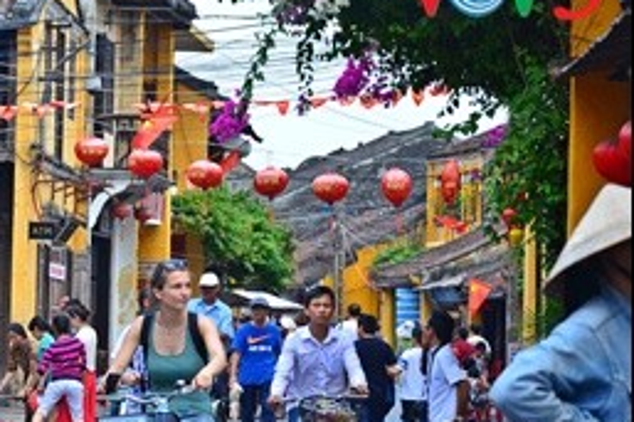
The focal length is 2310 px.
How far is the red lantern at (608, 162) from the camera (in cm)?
1330.5
